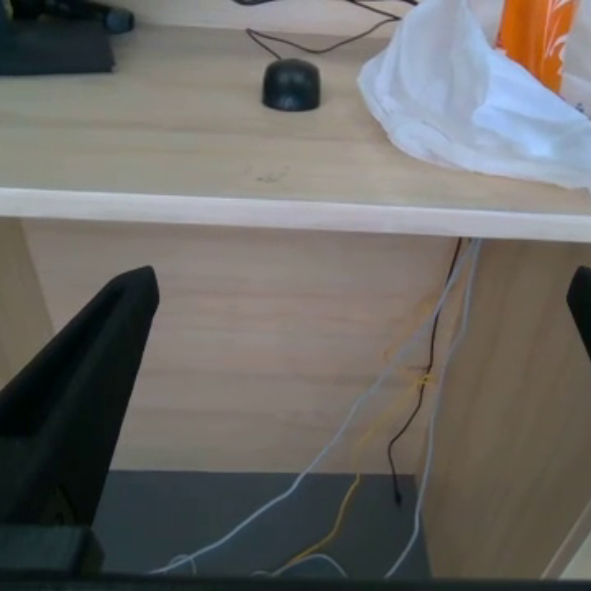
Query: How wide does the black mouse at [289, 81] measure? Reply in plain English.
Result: Width-wise, the black mouse at [289, 81] comes in at 4.8 cm.
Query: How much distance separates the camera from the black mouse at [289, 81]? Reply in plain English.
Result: The black mouse at [289, 81] has a depth from the camera of 45.8 cm.
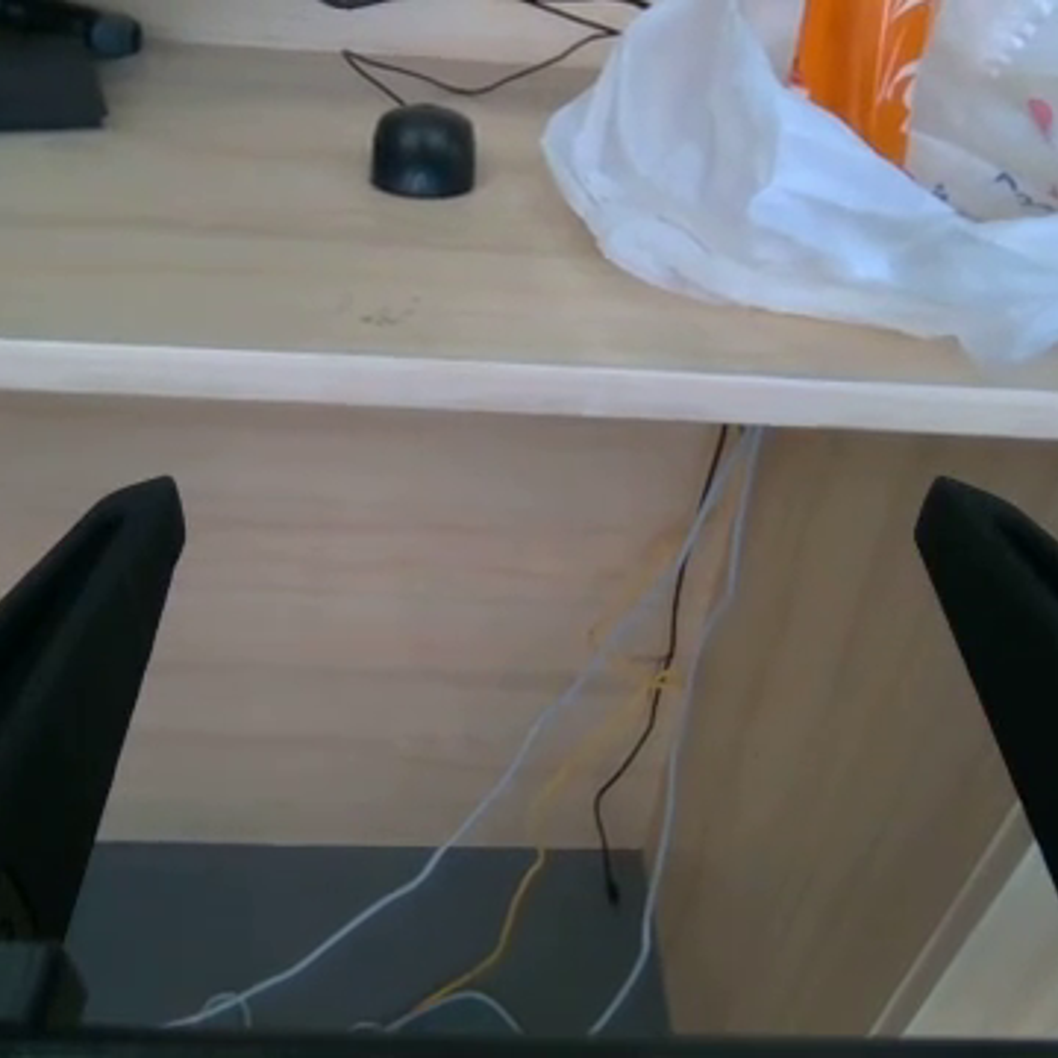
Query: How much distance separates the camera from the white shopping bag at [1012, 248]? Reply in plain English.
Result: The white shopping bag at [1012, 248] has a depth from the camera of 29.3 cm.
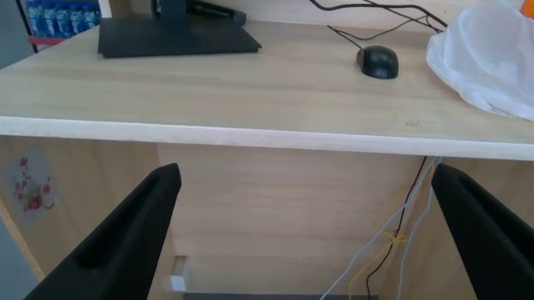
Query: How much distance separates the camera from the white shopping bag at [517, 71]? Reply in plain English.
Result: The white shopping bag at [517, 71] has a depth from the camera of 35.0 cm.
